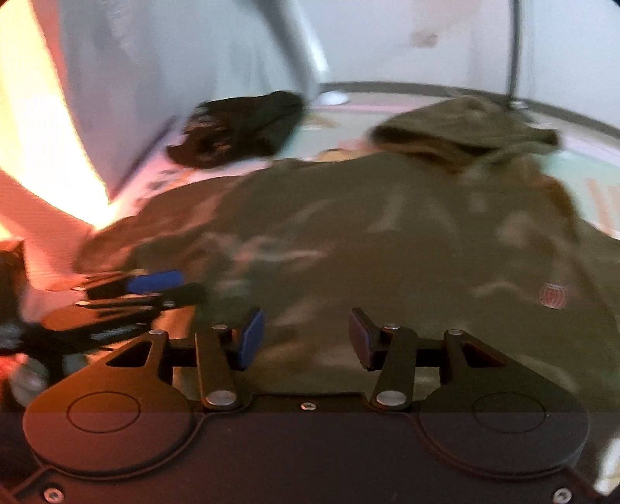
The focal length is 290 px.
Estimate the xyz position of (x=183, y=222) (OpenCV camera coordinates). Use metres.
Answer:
(-0.212, -0.041, 0.430)

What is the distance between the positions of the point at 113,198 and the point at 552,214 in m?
0.898

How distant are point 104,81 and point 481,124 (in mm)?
823

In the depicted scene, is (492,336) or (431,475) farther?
(492,336)

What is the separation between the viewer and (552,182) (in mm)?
294

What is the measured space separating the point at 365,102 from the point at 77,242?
132.7 centimetres

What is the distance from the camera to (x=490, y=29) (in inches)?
30.61

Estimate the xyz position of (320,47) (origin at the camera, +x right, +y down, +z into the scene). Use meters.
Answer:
(0.025, -1.003, 1.189)

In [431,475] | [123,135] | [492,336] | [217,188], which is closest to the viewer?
[431,475]

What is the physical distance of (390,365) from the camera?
0.068 m

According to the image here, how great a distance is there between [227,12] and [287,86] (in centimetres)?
47.9

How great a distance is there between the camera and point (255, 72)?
1.016 metres

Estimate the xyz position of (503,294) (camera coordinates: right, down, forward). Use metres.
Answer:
(0.203, 0.050, 0.262)

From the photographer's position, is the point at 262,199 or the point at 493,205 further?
the point at 262,199

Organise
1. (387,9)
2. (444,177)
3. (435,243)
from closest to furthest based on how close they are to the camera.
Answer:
(435,243) < (444,177) < (387,9)

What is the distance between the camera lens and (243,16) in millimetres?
829

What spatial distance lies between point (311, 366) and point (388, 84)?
1.402 metres

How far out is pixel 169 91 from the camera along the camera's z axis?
26.11 inches

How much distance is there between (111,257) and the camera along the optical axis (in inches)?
18.04

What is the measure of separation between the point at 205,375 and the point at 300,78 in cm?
139.6

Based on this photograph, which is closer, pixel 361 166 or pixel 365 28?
pixel 361 166

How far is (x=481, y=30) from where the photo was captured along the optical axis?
80.4 centimetres

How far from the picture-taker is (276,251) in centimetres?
35.5
